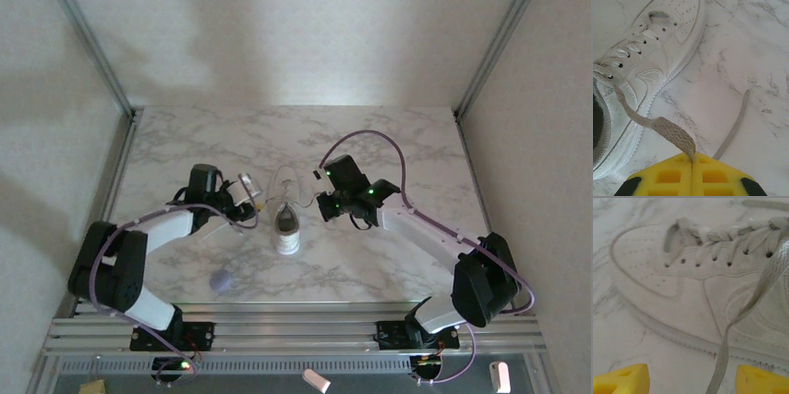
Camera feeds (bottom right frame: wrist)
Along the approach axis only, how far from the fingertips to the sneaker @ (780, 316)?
approximately 0.023 m
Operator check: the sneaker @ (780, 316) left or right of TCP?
right
